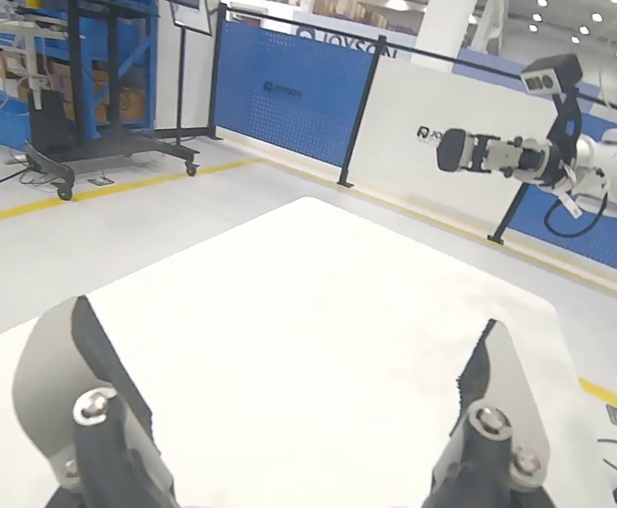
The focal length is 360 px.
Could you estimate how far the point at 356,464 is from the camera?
28.5cm

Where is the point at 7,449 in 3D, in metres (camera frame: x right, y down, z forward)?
(-0.209, 0.133, 0.216)

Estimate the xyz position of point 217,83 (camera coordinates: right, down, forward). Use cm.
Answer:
(-90.8, -168.7, 375.9)

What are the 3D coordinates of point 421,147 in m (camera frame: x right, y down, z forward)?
(0.948, -0.882, 3.140)

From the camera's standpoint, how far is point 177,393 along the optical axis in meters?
0.300

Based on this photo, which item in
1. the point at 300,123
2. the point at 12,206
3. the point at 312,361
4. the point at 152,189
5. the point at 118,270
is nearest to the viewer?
the point at 312,361

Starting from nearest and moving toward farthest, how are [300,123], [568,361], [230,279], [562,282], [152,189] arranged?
[230,279], [568,361], [152,189], [562,282], [300,123]

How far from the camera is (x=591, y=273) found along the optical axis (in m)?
2.901

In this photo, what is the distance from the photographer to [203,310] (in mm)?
415

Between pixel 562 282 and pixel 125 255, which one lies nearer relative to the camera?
pixel 125 255

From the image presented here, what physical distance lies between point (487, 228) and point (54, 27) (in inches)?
132.77

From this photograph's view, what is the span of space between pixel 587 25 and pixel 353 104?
16.045 feet

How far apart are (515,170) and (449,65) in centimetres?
331.6

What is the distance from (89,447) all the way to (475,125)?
3.323 metres

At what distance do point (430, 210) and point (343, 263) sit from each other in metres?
2.870

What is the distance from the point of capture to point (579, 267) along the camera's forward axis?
293.1 centimetres

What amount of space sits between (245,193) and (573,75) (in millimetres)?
2388

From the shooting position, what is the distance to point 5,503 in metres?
0.187

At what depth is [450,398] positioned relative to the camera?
0.396 meters

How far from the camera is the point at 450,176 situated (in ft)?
10.274

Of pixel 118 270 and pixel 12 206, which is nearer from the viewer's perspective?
pixel 118 270

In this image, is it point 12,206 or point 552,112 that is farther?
point 552,112

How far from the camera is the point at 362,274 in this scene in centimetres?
61.3
